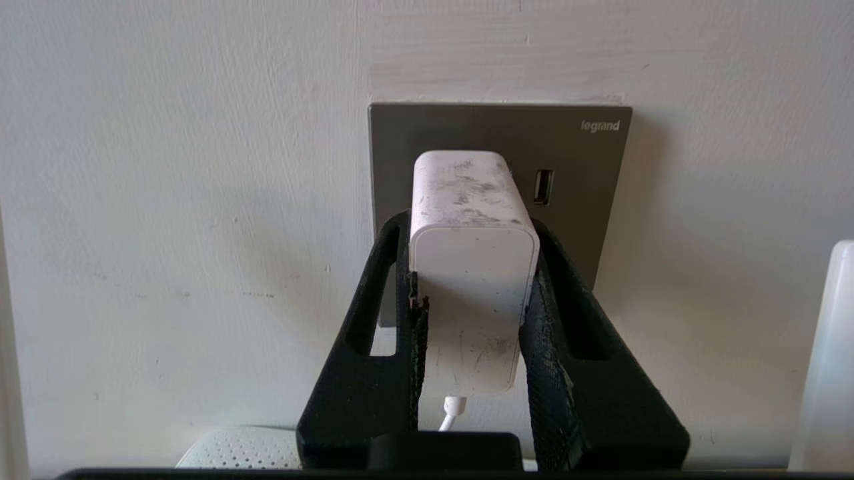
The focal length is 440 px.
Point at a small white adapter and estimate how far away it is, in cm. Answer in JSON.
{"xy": [473, 267], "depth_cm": 10.3}
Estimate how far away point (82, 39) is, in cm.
14.6
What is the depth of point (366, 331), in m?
0.089
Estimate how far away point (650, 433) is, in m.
0.066
